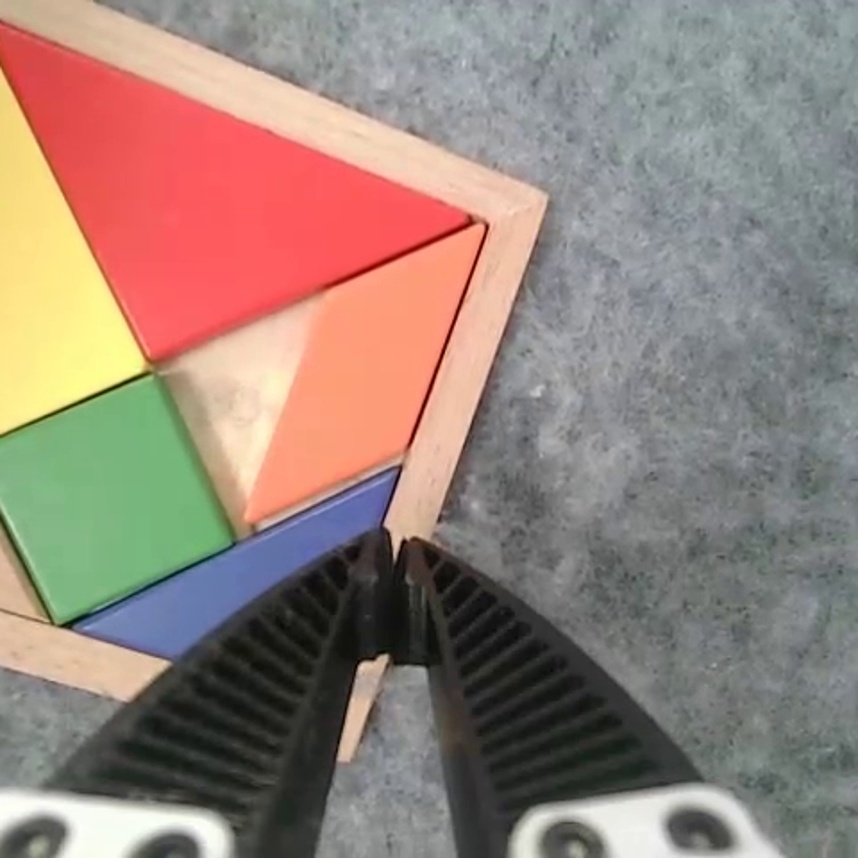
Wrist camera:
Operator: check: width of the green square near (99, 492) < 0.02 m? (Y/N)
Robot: N
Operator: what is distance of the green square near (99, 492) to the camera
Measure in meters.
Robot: ~0.150 m
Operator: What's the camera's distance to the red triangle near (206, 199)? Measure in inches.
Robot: ~6.0 in
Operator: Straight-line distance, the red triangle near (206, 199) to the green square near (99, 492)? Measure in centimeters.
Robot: ~5.8 cm
